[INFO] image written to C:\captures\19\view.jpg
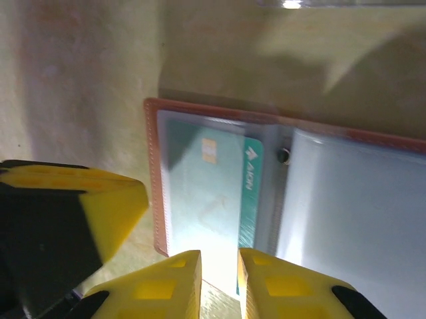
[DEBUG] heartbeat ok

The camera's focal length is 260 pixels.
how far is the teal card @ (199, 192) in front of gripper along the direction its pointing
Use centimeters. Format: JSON {"value_cm": 4.2}
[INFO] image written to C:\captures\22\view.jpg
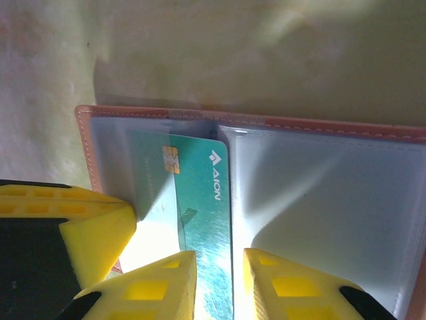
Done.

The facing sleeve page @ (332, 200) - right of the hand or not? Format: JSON {"value": true}
